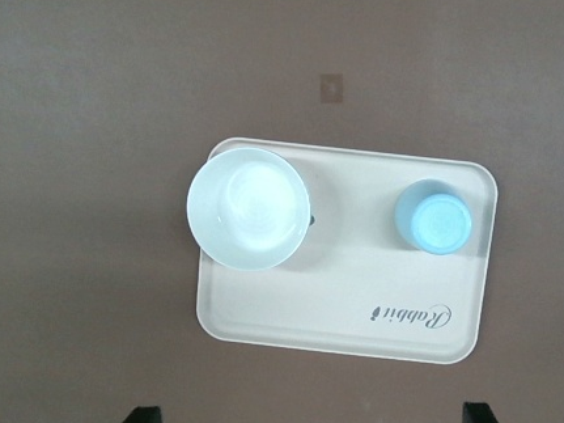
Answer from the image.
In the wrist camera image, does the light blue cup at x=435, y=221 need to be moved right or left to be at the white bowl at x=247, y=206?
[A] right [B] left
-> B
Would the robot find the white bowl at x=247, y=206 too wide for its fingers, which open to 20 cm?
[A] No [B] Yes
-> A
